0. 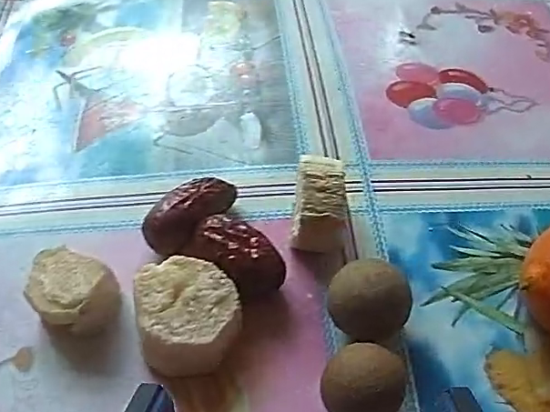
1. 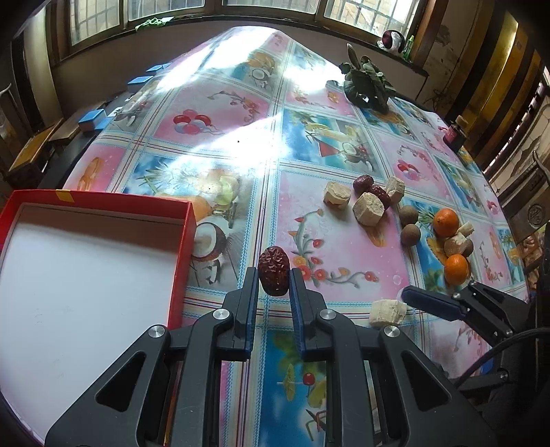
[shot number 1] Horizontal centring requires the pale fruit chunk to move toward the left.
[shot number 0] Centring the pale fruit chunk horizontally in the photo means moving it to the right.
